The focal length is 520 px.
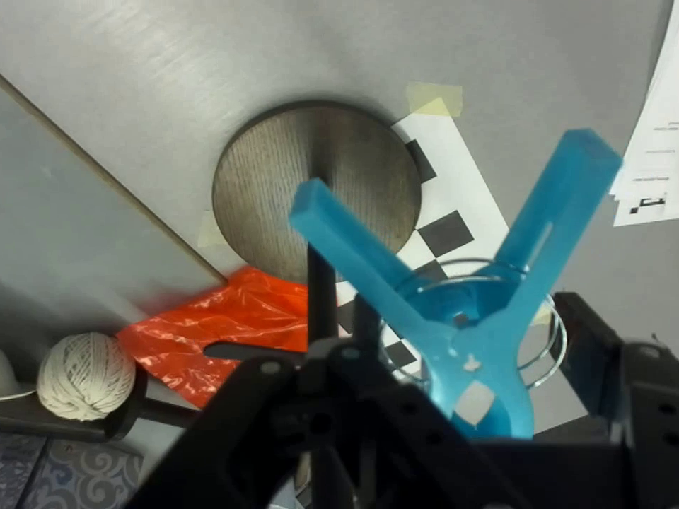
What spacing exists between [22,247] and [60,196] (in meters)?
0.066

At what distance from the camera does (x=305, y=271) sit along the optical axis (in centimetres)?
45.3

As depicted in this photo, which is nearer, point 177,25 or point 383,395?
point 383,395

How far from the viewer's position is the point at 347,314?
0.515 metres

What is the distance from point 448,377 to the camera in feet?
0.513

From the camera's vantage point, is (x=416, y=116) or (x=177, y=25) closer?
(x=177, y=25)

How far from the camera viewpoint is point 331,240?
0.504 ft

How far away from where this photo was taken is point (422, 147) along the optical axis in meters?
0.402

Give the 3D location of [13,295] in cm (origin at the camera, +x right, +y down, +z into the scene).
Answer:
(-28.9, 3.7, 47.7)

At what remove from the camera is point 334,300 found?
322 mm

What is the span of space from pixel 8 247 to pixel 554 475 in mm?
475

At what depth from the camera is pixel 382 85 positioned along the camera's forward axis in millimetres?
372

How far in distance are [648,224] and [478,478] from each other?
1.557ft

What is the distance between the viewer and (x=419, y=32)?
1.150ft

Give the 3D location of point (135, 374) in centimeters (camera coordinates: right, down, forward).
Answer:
(-19.0, 11.2, 49.6)

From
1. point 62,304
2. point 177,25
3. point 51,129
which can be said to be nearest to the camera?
point 177,25

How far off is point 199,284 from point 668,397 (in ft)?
1.387

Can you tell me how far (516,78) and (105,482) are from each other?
0.576 meters

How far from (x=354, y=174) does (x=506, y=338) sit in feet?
0.867

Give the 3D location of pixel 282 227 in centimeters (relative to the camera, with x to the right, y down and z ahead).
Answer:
(-4.6, -2.2, 42.3)

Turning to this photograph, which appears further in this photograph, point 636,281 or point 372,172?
point 636,281

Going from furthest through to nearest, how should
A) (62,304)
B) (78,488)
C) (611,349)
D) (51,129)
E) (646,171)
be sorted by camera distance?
(78,488), (62,304), (646,171), (51,129), (611,349)

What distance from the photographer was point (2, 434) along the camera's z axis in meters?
0.526
